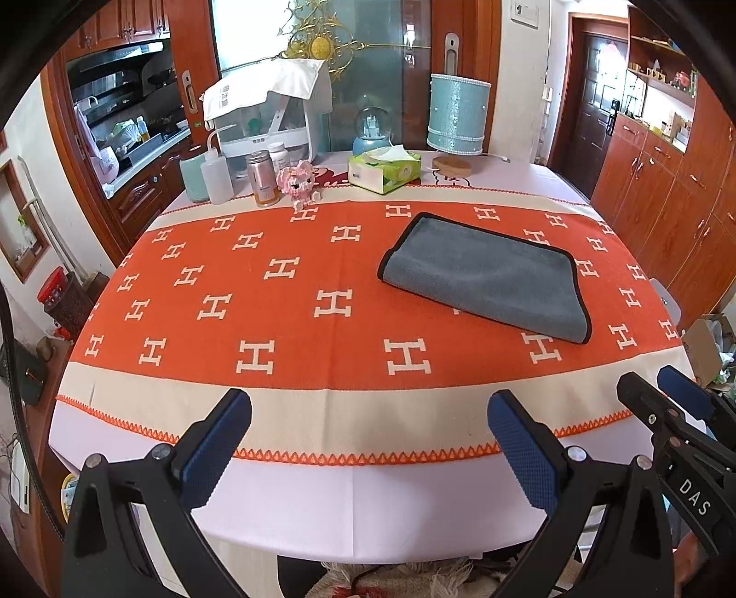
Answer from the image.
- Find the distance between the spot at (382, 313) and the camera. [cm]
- Maybe 35 cm.
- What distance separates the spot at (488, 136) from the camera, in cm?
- Around 67 cm.
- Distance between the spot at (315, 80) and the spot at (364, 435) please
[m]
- About 0.68 m apart.
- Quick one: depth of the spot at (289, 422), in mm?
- I'd say 263 mm.
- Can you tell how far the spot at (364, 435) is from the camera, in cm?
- 25 cm or so.
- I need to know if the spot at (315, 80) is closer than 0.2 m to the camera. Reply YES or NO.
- NO
